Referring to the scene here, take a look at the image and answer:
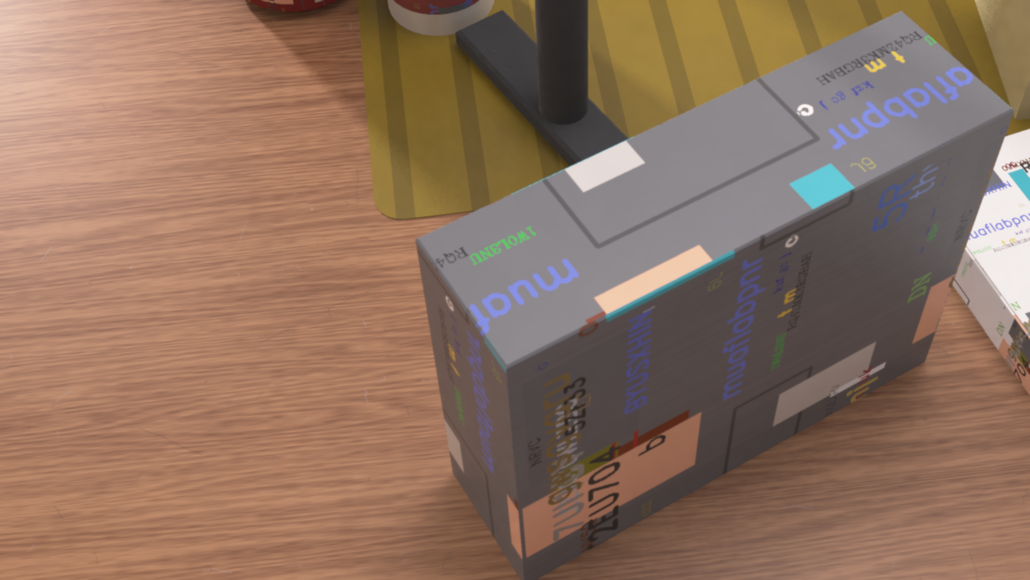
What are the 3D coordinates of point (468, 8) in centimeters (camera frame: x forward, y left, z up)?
(73.4, 2.5, 15.0)

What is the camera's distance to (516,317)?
434 mm

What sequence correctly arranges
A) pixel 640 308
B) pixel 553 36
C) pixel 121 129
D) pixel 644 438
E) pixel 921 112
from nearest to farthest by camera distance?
pixel 640 308 < pixel 921 112 < pixel 644 438 < pixel 553 36 < pixel 121 129

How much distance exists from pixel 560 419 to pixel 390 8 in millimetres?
357

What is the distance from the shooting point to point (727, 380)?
51.4 centimetres

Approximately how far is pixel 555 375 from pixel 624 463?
8.9 centimetres

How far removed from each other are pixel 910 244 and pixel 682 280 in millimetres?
118

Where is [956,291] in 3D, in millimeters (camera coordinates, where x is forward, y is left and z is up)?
(629, -201, -1)

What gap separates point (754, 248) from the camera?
45.2cm

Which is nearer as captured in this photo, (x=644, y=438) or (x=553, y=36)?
(x=644, y=438)

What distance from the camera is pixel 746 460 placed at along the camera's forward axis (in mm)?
579

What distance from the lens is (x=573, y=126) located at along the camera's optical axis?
26.87 inches

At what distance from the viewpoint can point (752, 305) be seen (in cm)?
48.0

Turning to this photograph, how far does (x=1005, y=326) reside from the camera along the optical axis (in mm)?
596

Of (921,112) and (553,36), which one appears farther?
(553,36)

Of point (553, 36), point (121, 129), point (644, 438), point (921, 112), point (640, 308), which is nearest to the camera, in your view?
point (640, 308)

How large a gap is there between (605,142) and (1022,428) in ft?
0.767

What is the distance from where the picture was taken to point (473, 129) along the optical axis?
2.298 ft

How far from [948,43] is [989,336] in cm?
18.8

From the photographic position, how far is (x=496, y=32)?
725 mm

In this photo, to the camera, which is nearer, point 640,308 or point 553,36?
point 640,308

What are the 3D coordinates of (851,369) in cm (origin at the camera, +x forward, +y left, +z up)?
(56.8, -13.9, -3.3)

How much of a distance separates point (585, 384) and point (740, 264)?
6.5 cm
